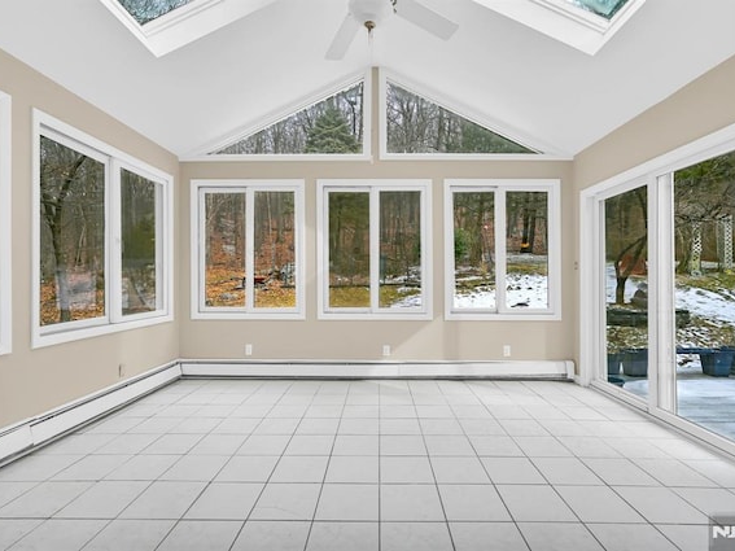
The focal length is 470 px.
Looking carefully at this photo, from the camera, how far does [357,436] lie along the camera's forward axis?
3533mm

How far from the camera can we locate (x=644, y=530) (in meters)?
2.21

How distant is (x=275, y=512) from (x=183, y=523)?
44cm

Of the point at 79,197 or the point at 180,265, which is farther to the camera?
the point at 180,265

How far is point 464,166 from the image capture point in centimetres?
554

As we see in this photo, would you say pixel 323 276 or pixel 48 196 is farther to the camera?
pixel 323 276

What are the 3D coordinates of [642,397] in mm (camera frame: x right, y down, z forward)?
(2487, 1102, 4186)

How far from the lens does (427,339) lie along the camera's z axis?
553 cm

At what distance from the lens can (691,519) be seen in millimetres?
2313

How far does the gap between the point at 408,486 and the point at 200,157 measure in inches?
178

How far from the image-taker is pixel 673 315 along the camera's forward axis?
144 inches

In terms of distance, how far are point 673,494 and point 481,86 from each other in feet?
12.8

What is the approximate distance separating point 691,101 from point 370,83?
11.2 feet

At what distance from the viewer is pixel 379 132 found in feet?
18.3

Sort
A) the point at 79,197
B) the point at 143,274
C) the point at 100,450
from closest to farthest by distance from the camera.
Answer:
1. the point at 100,450
2. the point at 79,197
3. the point at 143,274

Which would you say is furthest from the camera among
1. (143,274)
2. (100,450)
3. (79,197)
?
(143,274)

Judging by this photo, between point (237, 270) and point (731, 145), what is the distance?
486 centimetres

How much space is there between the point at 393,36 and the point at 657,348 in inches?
148

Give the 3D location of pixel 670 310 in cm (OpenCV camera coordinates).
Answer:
(243, 28, 370)

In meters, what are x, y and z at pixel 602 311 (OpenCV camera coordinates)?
(2.51, 0.39, 4.95)

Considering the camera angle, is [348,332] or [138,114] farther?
[348,332]

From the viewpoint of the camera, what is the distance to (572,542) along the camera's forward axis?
2126 mm

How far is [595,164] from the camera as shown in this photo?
487 centimetres
